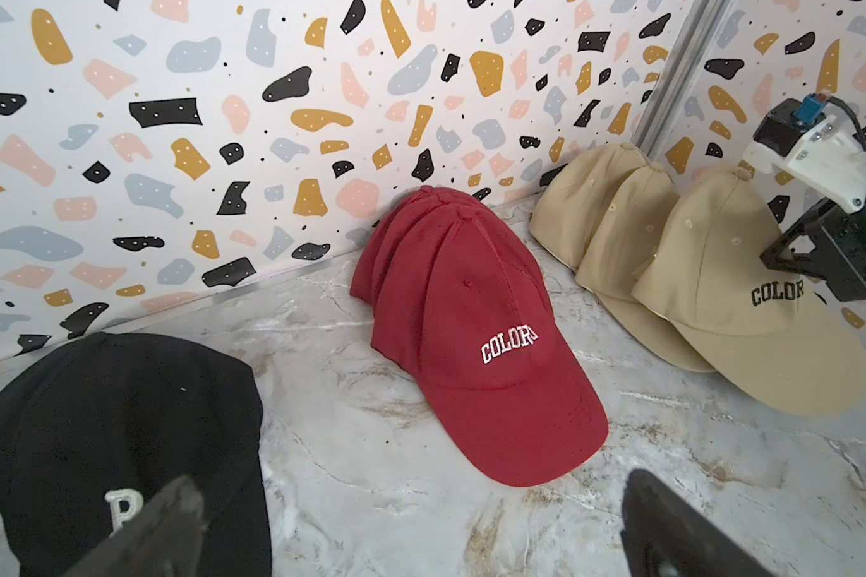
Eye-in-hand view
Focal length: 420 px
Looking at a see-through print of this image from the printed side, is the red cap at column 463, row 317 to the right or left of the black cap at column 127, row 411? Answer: right
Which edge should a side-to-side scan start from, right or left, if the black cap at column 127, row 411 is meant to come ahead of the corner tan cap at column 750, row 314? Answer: left
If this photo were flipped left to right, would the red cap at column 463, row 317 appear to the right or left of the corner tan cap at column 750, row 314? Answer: right
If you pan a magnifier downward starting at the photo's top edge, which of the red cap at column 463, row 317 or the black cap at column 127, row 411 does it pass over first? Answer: the red cap
